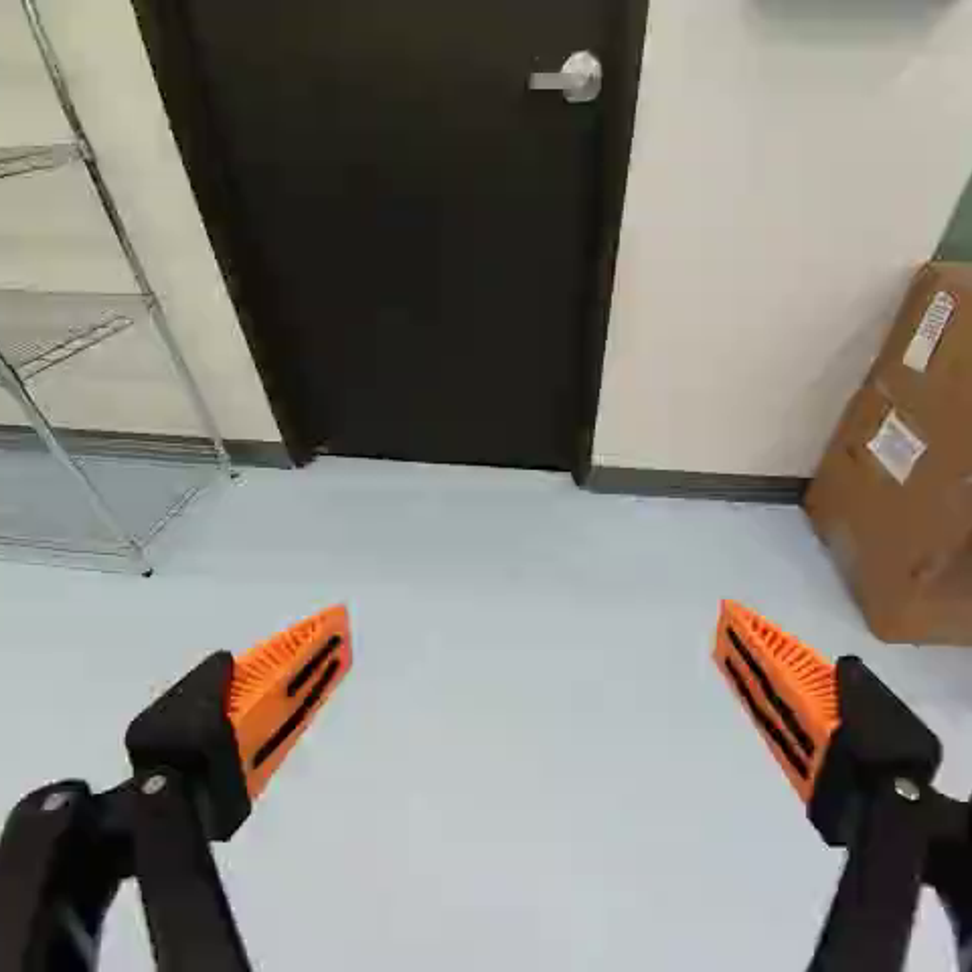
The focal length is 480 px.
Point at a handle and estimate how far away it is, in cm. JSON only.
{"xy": [572, 77], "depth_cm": 94.7}
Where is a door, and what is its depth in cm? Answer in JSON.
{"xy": [395, 225], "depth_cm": 117.7}
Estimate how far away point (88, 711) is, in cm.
93.8
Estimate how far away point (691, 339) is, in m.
1.212
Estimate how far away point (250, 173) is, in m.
1.136
